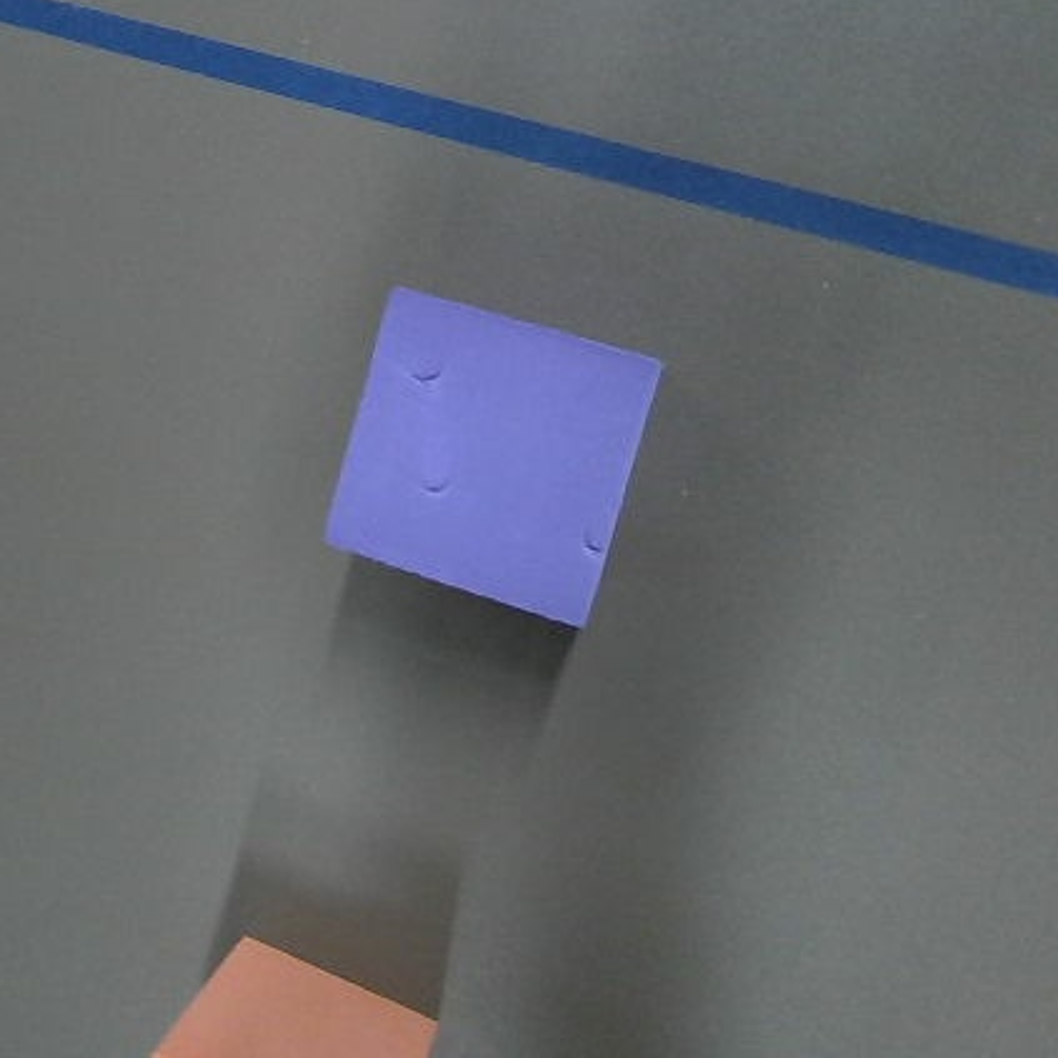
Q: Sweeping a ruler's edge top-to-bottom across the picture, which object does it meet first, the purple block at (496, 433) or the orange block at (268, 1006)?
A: the purple block
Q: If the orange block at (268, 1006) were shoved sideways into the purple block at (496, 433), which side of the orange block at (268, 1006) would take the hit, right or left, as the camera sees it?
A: right
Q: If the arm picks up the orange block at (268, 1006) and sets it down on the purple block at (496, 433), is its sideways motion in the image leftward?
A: no
